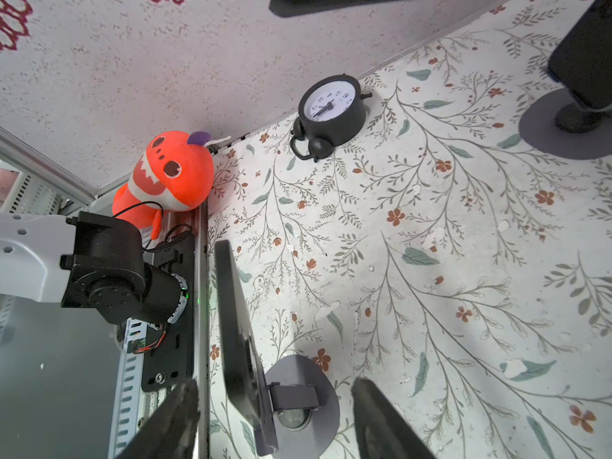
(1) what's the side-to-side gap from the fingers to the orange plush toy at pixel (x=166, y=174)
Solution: Left 146 mm.
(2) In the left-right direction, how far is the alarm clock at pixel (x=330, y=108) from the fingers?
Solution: Right 76 mm.
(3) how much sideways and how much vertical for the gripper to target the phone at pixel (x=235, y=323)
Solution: Left 16 mm; up 7 mm.
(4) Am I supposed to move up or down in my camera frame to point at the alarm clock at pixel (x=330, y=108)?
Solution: Up.
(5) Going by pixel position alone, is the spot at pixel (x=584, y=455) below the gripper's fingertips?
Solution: Yes.
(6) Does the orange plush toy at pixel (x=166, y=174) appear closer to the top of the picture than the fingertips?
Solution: Yes.
